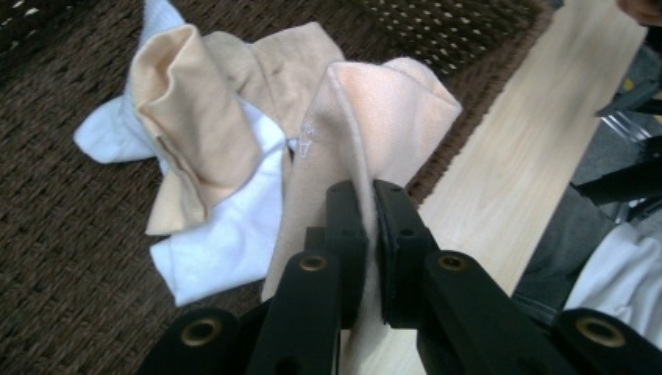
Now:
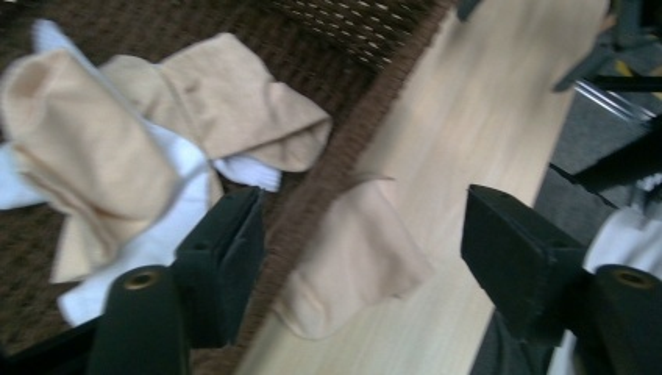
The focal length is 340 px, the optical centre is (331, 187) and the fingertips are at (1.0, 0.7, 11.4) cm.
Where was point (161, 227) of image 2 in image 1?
[242, 195]
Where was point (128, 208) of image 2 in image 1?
[220, 176]
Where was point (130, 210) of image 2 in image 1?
[221, 178]
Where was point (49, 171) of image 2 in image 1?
[170, 137]
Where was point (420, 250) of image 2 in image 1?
[456, 240]
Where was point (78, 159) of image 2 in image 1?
[190, 128]
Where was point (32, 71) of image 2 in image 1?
[160, 43]
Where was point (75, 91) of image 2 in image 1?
[196, 66]
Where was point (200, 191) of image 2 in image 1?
[276, 166]
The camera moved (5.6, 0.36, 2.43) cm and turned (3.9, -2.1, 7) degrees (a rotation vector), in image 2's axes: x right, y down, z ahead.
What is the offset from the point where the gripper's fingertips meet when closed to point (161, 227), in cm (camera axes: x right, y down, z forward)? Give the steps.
Match in image 1: (242, 195)
Lens distortion: small
Corrected for the turn = (242, 195) rotated by (-3.9, 2.1, -7) degrees = (258, 228)
Disparity in x = 258 − 161 = 97 px
Pixels from centre = 258 − 331 = -73 px
Depth = (focal length × move right − pixels from centre × move ahead) ÷ disparity = (340 × 5.6 − (-73) × 2.43) ÷ 97 = (1904 − (-177.39)) ÷ 97 = 2081.39 ÷ 97 = 21.5 cm
Right of the camera = (x − centre x) × depth ÷ focal length = (161 − 331) × 21.5 ÷ 340 = -10.8 cm
Down from the camera = (y − centre y) × depth ÷ focal length = (227 − 187) × 21.5 ÷ 340 = 2.5 cm
Offset = (right, down, depth) − fingertips = (-10.8, 2.5, 21.5) − (1.0, 0.7, 11.4) = (-11.8, 1.8, 10.1) cm
If I closed now, would that point be between the fingertips? no
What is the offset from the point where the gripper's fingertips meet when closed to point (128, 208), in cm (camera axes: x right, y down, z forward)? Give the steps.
Match in image 1: (220, 176)
Lens distortion: small
Corrected for the turn = (220, 176) rotated by (-3.9, 2.1, -7) degrees = (234, 212)
Disparity in x = 234 − 128 = 106 px
Pixels from centre = 234 − 331 = -97 px
Depth = (focal length × move right − pixels from centre × move ahead) ÷ disparity = (340 × 5.6 − (-97) × 2.43) ÷ 106 = (1904 − (-235.71)) ÷ 106 = 2139.71 ÷ 106 = 20.2 cm
Right of the camera = (x − centre x) × depth ÷ focal length = (128 − 331) × 20.2 ÷ 340 = -12.1 cm
Down from the camera = (y − centre y) × depth ÷ focal length = (208 − 187) × 20.2 ÷ 340 = 1.2 cm
Offset = (right, down, depth) − fingertips = (-12.1, 1.2, 20.2) − (1.0, 0.7, 11.4) = (-13.1, 0.5, 8.8) cm
If I closed now, would that point be between the fingertips? no
